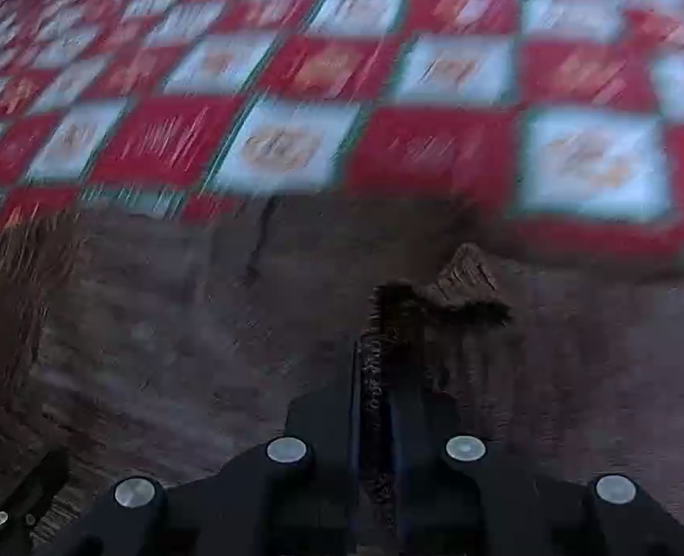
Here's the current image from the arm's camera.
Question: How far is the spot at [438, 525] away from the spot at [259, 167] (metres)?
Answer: 0.253 metres

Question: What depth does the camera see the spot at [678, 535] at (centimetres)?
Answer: 5.3 centimetres

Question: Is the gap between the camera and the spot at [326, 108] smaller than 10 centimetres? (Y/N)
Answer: N

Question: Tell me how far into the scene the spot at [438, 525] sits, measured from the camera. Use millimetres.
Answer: 68 millimetres

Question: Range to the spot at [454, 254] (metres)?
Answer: 0.220 metres

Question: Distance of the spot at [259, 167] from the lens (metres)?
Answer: 0.289 metres

